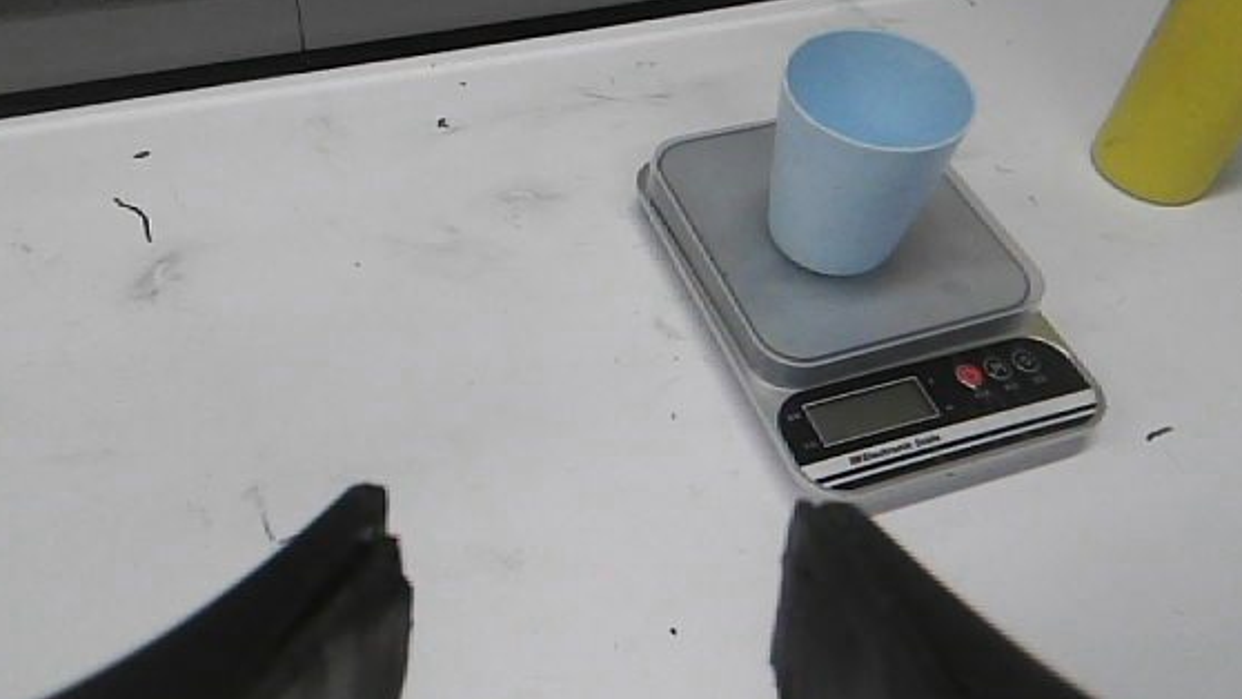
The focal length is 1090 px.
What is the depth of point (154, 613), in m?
0.386
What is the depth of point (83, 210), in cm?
51.0
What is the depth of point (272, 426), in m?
0.442
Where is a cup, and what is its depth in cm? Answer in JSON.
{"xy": [873, 105], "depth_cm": 45.9}
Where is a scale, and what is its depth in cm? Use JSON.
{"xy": [913, 379], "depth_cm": 45.8}
